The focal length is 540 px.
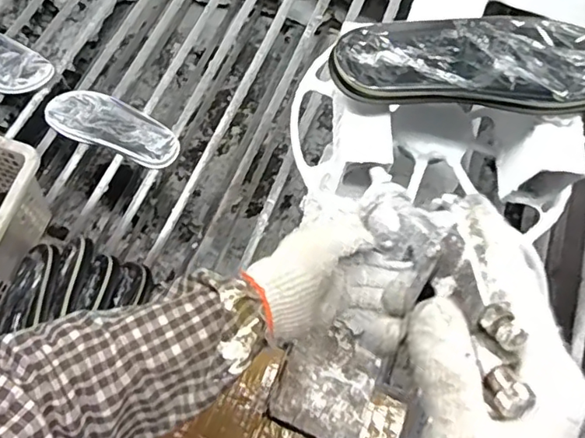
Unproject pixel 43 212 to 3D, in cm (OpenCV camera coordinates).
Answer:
(-36.7, -1.1, 76.5)

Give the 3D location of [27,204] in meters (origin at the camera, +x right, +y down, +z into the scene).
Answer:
(-0.378, -0.022, 0.739)

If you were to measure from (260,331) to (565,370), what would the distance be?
0.25 meters

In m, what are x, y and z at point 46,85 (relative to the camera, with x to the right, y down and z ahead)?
(-0.435, -0.235, 0.892)

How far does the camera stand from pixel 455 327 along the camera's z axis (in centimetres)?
25.4

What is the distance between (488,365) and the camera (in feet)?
0.86

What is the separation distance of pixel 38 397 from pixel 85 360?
4.2 centimetres

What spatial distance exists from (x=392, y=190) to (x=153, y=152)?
1.997 feet

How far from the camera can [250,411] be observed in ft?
2.32

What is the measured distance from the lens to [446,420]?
0.26 m

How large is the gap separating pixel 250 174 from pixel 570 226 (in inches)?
26.79

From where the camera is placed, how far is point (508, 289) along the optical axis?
265mm

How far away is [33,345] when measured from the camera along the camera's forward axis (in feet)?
1.37

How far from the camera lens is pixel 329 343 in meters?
0.72

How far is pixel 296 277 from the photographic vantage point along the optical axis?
0.47 meters

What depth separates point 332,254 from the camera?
0.49 m

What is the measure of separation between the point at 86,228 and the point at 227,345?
44.08 inches

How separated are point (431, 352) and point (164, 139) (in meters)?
0.69
